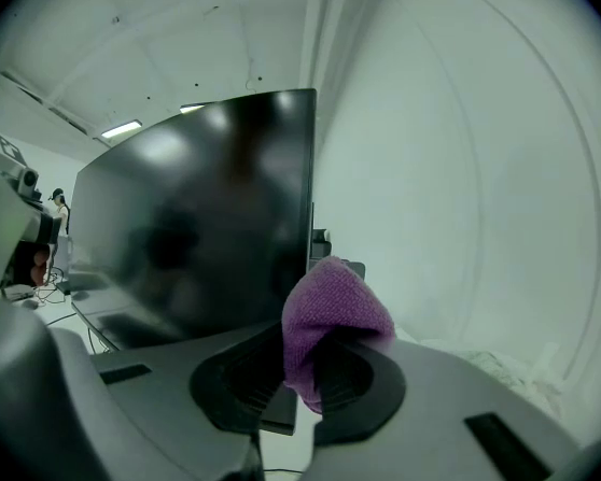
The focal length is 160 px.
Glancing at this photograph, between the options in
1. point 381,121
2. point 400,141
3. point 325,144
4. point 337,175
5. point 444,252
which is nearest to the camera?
point 444,252

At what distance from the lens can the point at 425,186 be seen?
53.2 centimetres

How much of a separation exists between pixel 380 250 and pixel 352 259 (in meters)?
0.401

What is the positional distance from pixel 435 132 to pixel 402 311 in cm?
73.4

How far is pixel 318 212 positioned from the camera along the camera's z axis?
2.764m

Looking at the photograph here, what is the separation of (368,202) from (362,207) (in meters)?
0.099

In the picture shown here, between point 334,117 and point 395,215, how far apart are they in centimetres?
203.7

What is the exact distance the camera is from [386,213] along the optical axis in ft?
2.711

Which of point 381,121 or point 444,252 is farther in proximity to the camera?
point 381,121

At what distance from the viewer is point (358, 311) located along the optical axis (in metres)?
0.065

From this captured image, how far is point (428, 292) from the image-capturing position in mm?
479

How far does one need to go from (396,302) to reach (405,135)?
793mm

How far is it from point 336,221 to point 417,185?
114.2cm

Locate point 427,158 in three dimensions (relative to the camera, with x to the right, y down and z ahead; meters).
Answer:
(0.496, -0.325, 0.509)

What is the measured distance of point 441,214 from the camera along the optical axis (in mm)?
460

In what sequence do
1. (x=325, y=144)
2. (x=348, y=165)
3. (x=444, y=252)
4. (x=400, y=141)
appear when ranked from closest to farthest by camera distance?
(x=444, y=252), (x=400, y=141), (x=348, y=165), (x=325, y=144)

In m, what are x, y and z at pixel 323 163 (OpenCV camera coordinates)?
(0.400, -1.346, 2.667)

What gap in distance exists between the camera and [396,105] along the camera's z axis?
64.5 cm

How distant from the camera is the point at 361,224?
1.129 meters

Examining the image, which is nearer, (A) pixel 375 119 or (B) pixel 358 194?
(A) pixel 375 119

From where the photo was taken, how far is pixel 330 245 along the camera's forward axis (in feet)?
6.018

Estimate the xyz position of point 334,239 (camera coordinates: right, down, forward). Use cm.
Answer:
(36.9, -1.2, 175.3)

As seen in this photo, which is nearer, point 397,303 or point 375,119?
point 397,303
